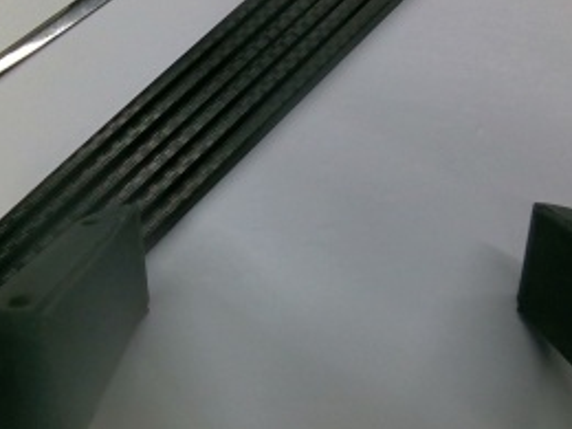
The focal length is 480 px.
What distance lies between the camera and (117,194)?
114 mm

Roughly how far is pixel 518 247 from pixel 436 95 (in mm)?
46

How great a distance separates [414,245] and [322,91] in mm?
49

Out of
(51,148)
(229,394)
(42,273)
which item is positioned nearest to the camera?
(42,273)

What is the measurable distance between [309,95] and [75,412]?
93 millimetres

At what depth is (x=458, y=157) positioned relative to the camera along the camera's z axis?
0.12 meters

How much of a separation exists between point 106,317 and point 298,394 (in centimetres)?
4.1

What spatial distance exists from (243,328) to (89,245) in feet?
0.13

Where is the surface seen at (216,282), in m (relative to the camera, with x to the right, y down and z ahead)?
(-0.015, 0.015, 0.106)

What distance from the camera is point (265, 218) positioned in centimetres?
11.3

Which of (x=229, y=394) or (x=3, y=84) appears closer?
(x=229, y=394)

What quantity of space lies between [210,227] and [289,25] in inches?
2.57

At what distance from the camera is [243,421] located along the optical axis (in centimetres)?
9.3

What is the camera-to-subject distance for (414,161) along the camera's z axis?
11.9 cm

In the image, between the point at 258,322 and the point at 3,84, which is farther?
the point at 3,84

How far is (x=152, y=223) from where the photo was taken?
0.11 meters

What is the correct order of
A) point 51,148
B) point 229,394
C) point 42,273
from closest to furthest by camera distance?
point 42,273 < point 229,394 < point 51,148

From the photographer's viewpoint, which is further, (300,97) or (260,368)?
(300,97)

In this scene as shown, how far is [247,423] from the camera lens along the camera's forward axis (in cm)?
9.3

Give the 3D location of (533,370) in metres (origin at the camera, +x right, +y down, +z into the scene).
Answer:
(0.050, 0.031, 0.096)

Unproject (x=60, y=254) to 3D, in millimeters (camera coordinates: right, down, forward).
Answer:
(-33, 6, 70)

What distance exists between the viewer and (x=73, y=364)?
2.55 inches

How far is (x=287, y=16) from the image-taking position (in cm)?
13.8
